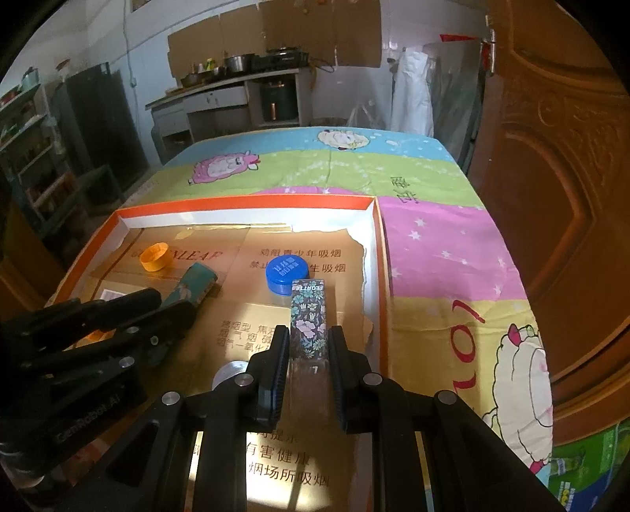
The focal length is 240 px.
Is it more than 0.2 meters from the camera to the dark floral slim box at [309, 319]?
A: No
B: Yes

A

What is the distance between the camera and pixel [367, 232]?
A: 0.18 meters
B: 0.32 meters
C: 0.11 meters
D: 0.06 meters

A

Pixel [403, 252] to the dark floral slim box at [309, 319], how far?
A: 0.15 meters
B: 0.22 meters
C: 0.07 meters
D: 0.10 meters

D

Depth difference? pixel [249, 185] vs. pixel [450, 401].
A: 0.41 meters
B: 0.21 meters

B

What is the depth value of pixel [173, 175]?
A: 0.34 meters
B: 0.24 meters

A

camera distance: pixel [403, 252] less than pixel [423, 128]?
A: No
B: Yes

B

